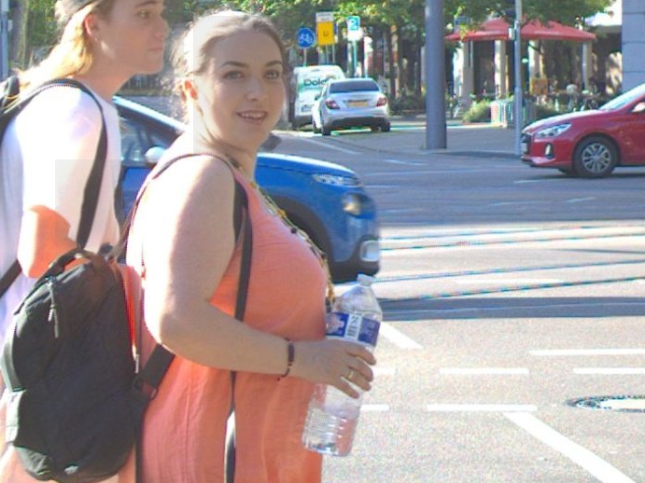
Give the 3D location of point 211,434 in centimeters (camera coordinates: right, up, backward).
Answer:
(-19, -32, -536)

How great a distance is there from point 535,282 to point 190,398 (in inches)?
746

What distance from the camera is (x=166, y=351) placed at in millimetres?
5228

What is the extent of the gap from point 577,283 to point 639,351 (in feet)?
19.1

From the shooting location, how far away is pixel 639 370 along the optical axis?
55.0ft

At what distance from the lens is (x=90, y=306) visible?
550cm

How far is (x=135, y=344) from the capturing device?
5343 mm

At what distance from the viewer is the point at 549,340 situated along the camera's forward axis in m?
18.6

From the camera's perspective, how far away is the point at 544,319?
19923 mm

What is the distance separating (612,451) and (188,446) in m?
8.20

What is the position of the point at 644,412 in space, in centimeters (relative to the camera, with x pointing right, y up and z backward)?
(151, -79, -1504)

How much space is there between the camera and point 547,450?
43.9 ft

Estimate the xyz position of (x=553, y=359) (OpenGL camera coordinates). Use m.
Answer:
(1.26, -0.64, -17.39)

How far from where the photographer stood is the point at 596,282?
24.0 meters

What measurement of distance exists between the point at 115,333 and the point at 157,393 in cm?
15

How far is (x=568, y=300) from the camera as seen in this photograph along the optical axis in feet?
72.3
